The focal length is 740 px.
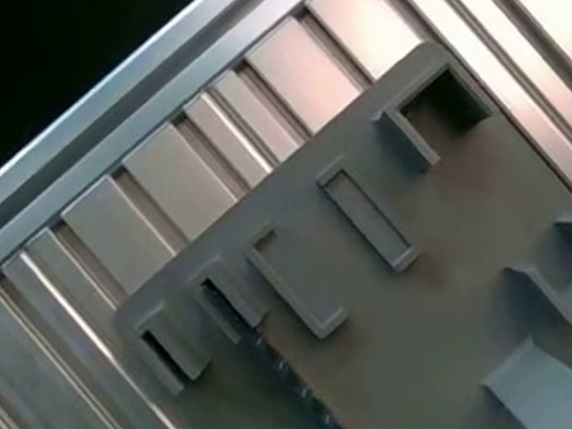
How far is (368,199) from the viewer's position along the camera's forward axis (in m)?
0.341

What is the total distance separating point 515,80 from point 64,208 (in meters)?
0.230

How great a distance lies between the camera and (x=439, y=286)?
35.0 cm

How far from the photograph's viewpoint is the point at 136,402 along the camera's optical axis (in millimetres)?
366

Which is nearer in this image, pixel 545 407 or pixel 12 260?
pixel 545 407

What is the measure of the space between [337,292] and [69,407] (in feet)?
0.468

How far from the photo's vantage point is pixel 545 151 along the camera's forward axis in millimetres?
352

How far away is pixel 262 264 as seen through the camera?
0.343 meters

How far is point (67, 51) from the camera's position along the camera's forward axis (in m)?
1.141

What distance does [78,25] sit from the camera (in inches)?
44.92

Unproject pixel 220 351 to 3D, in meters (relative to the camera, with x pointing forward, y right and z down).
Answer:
(0.357, -0.031, 0.066)

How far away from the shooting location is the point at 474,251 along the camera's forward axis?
349 mm

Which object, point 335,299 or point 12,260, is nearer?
point 335,299

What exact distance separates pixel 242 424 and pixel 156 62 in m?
0.180

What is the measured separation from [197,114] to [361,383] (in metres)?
0.152

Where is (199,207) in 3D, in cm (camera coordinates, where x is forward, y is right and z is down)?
(36.3, -4.2, -0.4)

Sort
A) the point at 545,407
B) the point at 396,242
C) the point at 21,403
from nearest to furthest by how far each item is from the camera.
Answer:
the point at 545,407, the point at 396,242, the point at 21,403

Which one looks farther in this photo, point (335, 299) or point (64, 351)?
point (64, 351)

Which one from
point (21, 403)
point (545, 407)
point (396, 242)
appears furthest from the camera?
point (21, 403)

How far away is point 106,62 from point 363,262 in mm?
881

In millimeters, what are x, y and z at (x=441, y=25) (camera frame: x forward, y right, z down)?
(356, 76, -93)

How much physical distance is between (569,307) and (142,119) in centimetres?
21.7

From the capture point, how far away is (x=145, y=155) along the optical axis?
365 mm
